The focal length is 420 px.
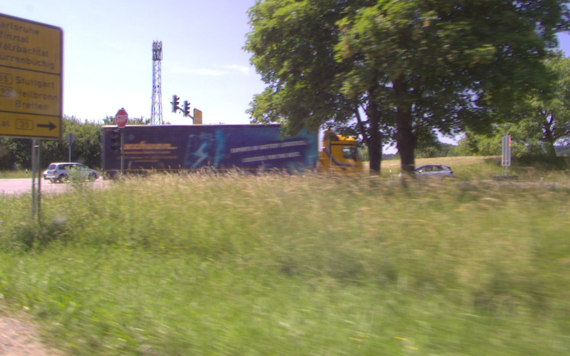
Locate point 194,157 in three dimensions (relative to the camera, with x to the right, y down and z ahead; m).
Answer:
(-5.67, -1.23, 25.83)

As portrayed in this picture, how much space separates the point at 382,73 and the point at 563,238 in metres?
6.13

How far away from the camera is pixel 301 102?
46.3ft

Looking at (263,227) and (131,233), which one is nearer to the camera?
(263,227)

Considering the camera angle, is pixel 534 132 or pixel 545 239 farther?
pixel 534 132

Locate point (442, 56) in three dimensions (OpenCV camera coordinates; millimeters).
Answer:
(3501, -2618, 9314)

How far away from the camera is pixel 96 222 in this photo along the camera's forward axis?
7685 mm

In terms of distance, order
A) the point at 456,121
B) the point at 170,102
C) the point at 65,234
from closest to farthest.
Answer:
the point at 65,234, the point at 456,121, the point at 170,102

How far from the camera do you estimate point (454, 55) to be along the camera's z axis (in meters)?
9.32

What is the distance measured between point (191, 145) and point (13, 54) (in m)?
17.2

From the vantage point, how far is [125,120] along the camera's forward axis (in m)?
20.2

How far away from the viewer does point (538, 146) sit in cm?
4433

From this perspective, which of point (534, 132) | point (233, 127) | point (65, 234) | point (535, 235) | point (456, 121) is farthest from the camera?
point (534, 132)

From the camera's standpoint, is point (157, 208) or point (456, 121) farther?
point (456, 121)

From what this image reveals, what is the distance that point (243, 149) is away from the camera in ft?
84.6

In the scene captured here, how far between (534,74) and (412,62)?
268 cm

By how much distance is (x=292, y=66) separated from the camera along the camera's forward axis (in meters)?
12.0

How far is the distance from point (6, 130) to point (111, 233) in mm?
3375

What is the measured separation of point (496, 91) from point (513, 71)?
0.55 meters

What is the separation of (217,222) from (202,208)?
0.90 meters

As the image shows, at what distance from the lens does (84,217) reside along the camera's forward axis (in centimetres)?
779

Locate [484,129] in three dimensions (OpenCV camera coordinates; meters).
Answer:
(5.76, -1.36, 12.24)

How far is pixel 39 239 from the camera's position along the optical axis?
23.8ft
